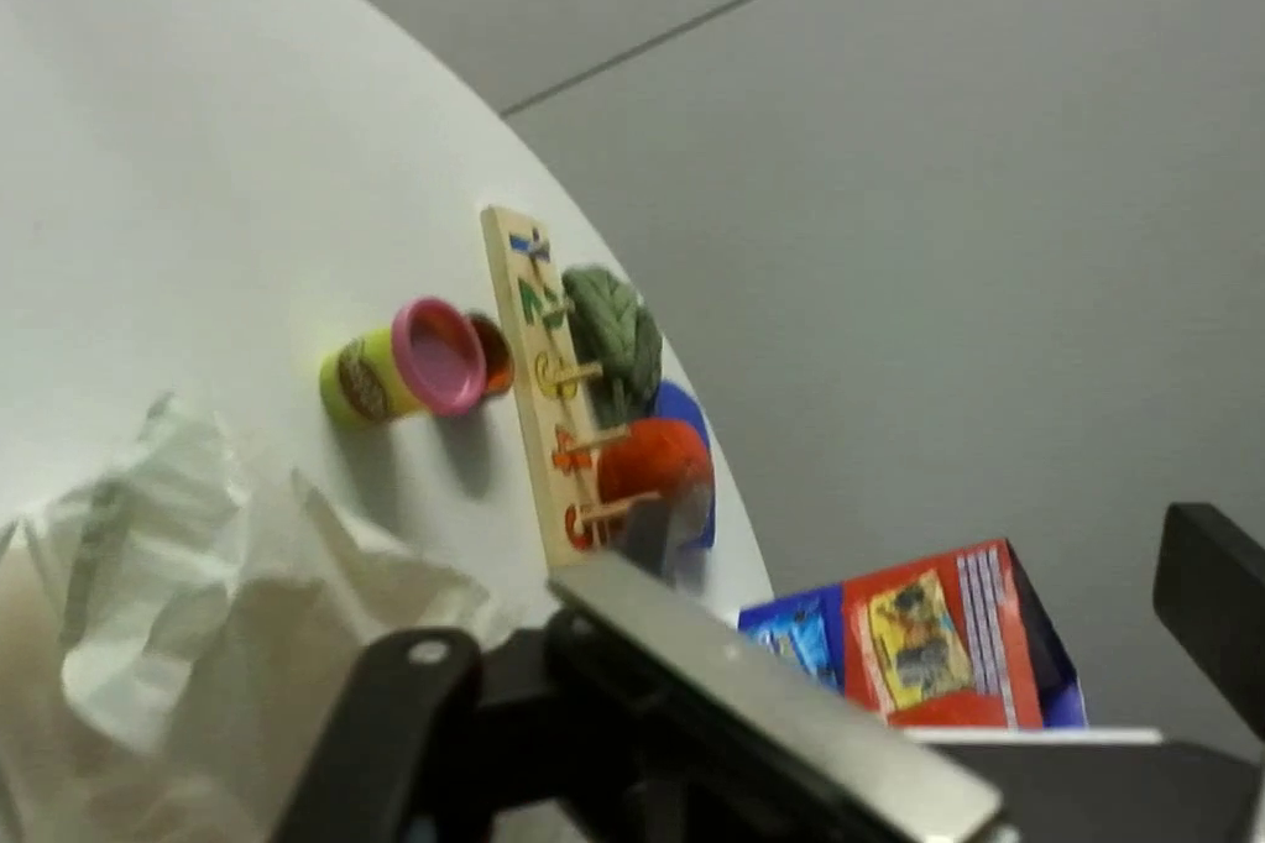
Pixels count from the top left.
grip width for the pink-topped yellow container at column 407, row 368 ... 4.5 cm.
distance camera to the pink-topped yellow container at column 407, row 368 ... 39.4 cm.
